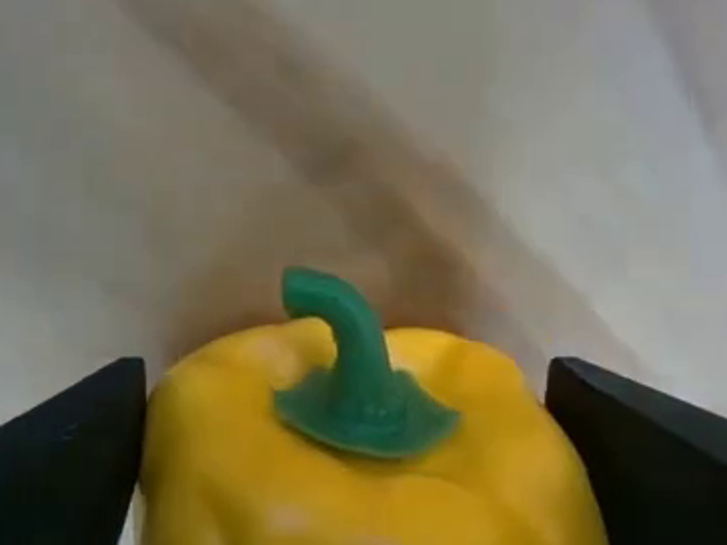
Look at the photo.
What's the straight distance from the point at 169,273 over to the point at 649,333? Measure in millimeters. 105 mm
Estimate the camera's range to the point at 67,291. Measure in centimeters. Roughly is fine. 12 cm
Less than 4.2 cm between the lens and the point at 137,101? nope
